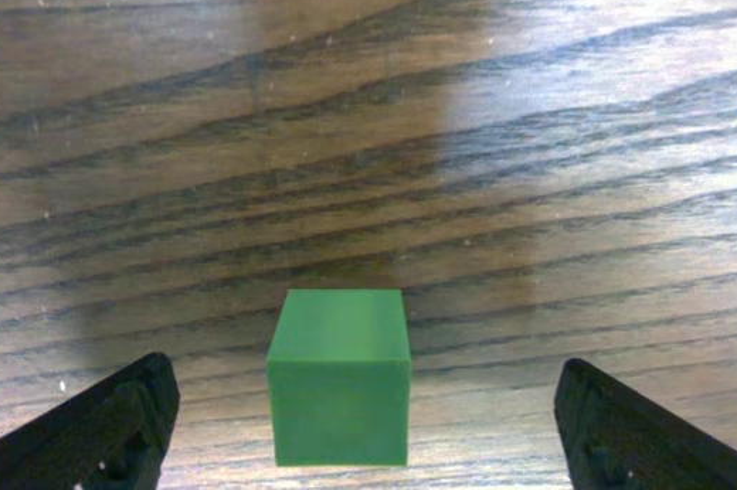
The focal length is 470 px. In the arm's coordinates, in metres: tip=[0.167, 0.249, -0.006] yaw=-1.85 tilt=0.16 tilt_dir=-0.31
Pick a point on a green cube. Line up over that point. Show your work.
Green cube: pixel (339, 377)
Where the gripper would land: (364, 382)
Gap right in the picture ≈ -0.005 m
Gap up in the picture ≈ 0.012 m
Picture right, in the arm's axes = (cos(yaw), sin(yaw)) = (cos(-1.85), sin(-1.85)) = (-0.276, -0.961)
Picture up, in the arm's axes = (-sin(yaw), cos(yaw)) = (0.961, -0.276)
Move = gap right × picture right + gap up × picture up = -0.005 × (-0.276, -0.961) + 0.012 × (0.961, -0.276) = (0.013, 0.001) m
New position = tip + move = (0.167, 0.249) + (0.013, 0.001) = (0.180, 0.250) m
Distance to move = √(0.013² + 0.001²) = 0.013 m
Lined up before the move (within 0.02 m)? 0.013 < 0.02, so yes
